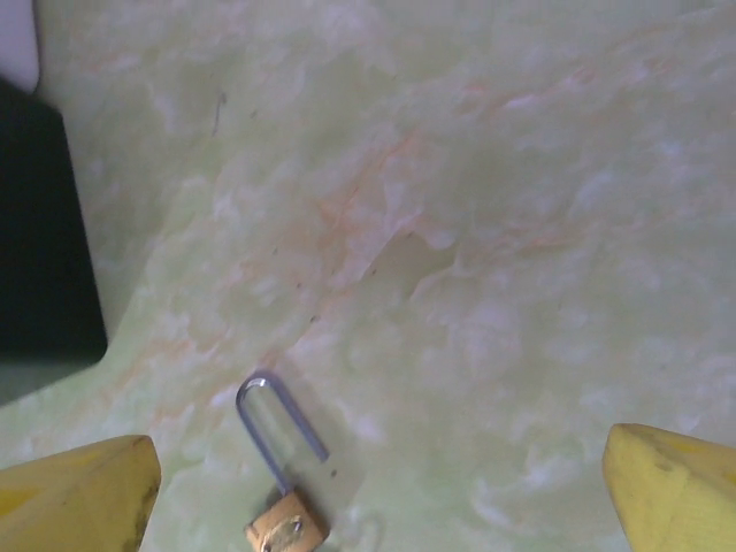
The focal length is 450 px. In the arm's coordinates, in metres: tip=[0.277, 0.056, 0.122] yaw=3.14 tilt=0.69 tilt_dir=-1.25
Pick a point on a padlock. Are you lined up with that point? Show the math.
Padlock: pixel (282, 527)
Where the gripper would land, going straight down: (443, 409)
Offset right in the picture ≈ -0.072 m
Offset up in the picture ≈ -0.049 m
Picture right, in the arm's axes = (cos(yaw), sin(yaw)) = (cos(3.14), sin(3.14)) = (-1.000, 0.002)
Picture up, in the arm's axes = (-sin(yaw), cos(yaw)) = (-0.002, -1.000)
Move = offset right × picture right + offset up × picture up = -0.072 × (-1.000, 0.002) + (-0.049) × (-0.002, -1.000) = (0.072, 0.049) m
Goal = tip + move = (0.277, 0.056) + (0.072, 0.049) = (0.349, 0.105) m
Length of the move = √(0.072² + 0.049²) = 0.087 m
Lined up (within 0.02 m)? 0.087 ≥ 0.02, so no
